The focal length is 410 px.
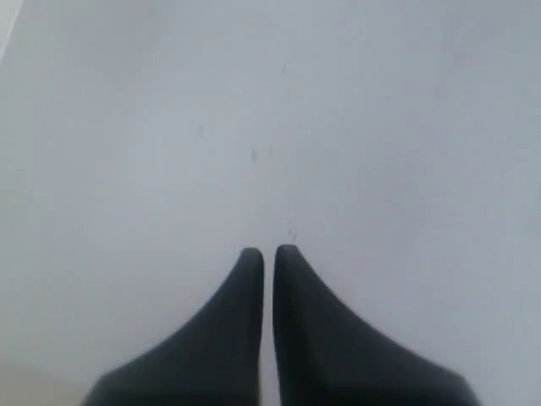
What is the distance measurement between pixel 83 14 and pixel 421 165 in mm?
594

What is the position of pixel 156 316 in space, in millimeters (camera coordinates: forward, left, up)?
(662, 177, -210)

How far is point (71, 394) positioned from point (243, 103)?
1.701 ft

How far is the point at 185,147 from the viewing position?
669mm

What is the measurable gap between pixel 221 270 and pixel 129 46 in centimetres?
38.5

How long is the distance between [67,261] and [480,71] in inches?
28.90

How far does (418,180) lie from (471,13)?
0.288 meters

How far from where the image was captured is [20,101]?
2.152 feet

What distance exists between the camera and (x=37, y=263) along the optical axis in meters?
0.653

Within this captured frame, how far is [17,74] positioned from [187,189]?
317 millimetres

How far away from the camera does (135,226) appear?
0.662 metres

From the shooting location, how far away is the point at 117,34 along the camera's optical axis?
26.19 inches

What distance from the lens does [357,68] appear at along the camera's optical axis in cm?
68.5

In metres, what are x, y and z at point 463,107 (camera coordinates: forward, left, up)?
(0.696, -0.323, 0.127)

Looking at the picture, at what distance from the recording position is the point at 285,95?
67.9cm

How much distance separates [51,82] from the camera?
65.9 cm

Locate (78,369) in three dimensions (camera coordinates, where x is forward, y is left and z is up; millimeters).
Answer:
(654, 297, -288)

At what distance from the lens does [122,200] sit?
2.171 ft
